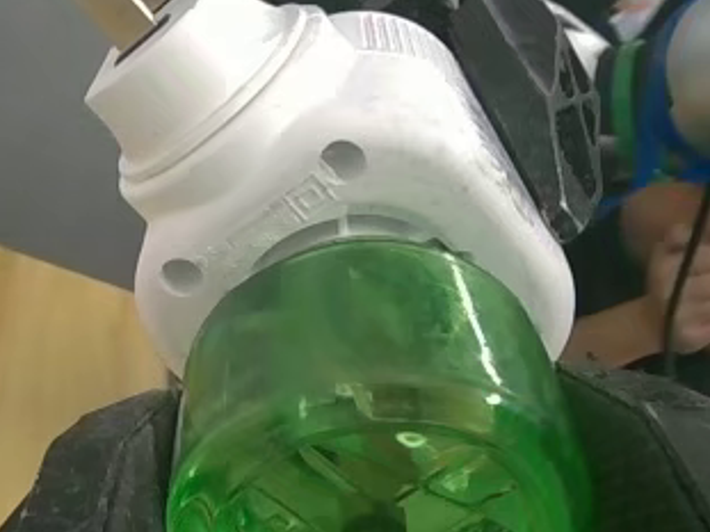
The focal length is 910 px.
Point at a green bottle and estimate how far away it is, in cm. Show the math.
Location: (368, 469)
Edge pixels: (174, 452), (581, 452)
Span in the image = 581 - 174 = 407 px
Real span ≈ 3.9 cm
Depth = focal length * real span / span in the image = 910 * 3.9 / 407 = 8.7 cm
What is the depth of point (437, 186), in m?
0.106
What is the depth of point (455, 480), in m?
0.085
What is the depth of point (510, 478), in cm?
8.4
